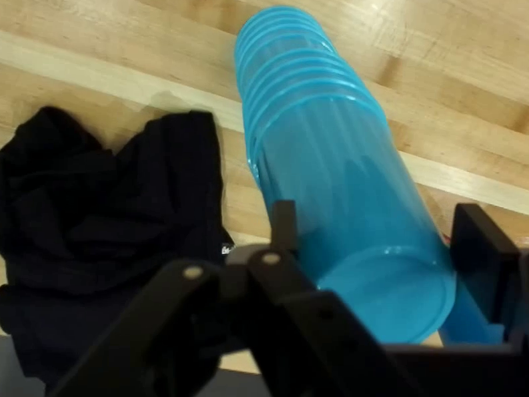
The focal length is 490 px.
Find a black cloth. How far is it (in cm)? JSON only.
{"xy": [99, 214], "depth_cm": 35.7}
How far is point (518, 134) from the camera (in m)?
0.45
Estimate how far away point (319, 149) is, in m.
0.19
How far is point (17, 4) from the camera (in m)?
0.35
